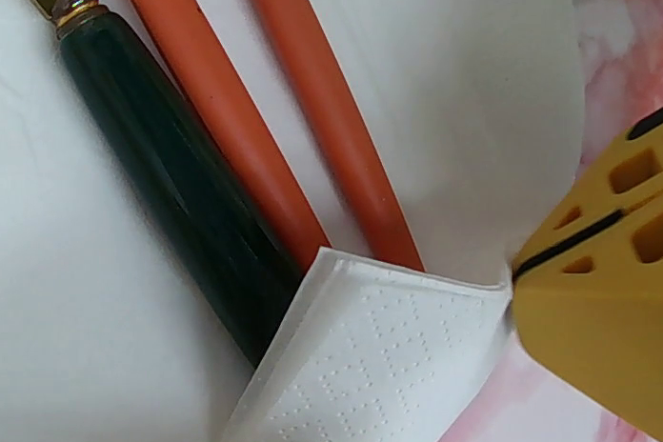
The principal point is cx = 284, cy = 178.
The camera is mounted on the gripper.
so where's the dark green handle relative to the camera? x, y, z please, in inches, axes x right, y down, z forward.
[-0.4, 0.2, 3.3]
